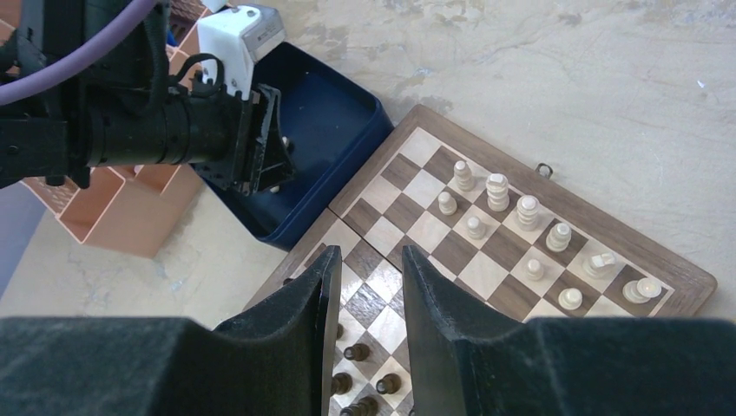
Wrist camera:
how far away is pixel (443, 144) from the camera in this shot 36.6 cm or so.
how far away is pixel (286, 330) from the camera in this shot 6.6 cm or so.
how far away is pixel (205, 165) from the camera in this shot 34.6 cm or so.
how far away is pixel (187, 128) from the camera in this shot 28.8 cm or so.
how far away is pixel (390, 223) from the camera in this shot 35.8 cm or so.
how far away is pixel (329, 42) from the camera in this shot 49.4 cm or so.
